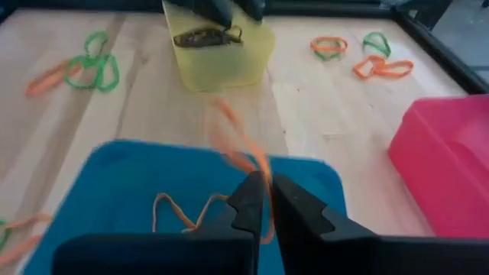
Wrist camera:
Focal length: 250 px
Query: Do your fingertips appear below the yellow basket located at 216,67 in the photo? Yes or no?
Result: yes
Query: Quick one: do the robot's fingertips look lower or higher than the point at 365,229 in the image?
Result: higher
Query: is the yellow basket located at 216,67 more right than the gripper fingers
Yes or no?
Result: no
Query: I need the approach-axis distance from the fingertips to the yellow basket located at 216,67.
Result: approximately 219 mm
